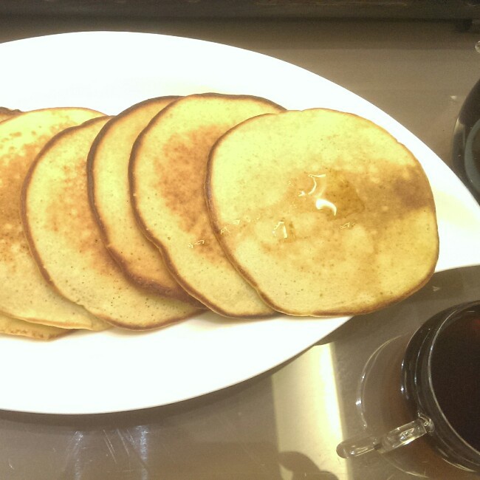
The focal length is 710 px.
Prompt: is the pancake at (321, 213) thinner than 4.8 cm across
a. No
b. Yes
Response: a

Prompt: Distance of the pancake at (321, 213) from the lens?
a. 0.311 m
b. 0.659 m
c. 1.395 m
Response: a

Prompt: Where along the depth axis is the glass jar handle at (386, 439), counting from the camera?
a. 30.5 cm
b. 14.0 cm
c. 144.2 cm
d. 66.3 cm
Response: a

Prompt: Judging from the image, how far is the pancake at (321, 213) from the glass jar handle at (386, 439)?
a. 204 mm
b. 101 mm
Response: b

